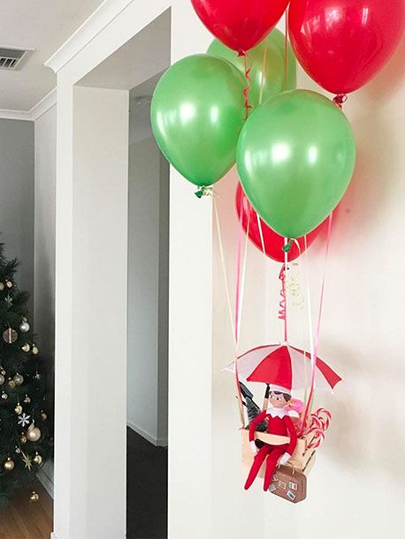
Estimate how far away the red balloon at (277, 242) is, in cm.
151.7
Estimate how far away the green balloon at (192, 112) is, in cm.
129.0
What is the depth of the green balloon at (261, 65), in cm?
143.6
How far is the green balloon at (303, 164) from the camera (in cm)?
115.0
